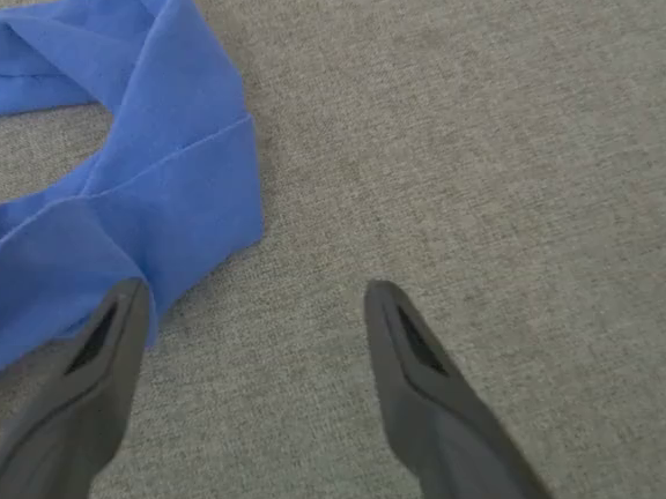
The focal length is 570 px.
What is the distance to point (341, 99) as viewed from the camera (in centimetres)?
18.6

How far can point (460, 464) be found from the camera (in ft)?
0.25

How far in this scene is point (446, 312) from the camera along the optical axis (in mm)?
162

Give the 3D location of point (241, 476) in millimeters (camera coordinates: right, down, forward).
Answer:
(-24, 59, 148)

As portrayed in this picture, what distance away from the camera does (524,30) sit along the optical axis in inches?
7.79

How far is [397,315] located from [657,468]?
92 millimetres

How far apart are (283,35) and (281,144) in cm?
4.5

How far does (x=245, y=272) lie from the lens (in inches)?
6.47

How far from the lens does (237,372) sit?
15.6 cm

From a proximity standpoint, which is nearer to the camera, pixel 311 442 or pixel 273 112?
pixel 311 442

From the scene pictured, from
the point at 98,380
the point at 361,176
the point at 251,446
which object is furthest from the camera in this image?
the point at 361,176

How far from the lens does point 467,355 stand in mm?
158

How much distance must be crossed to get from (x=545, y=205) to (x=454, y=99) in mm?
43

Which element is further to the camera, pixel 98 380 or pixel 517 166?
pixel 517 166

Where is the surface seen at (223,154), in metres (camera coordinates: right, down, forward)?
(-0.030, -0.027, 0.156)

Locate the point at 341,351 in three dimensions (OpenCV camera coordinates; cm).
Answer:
(0.2, 2.8, 15.9)

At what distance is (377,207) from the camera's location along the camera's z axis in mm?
172

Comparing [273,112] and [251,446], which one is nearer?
[251,446]

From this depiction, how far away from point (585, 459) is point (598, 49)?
128mm

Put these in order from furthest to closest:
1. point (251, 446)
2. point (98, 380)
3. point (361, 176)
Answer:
point (361, 176), point (251, 446), point (98, 380)

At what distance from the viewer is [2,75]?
7.00 inches

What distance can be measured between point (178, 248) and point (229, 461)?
0.06 metres

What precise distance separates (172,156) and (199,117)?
1.7 cm
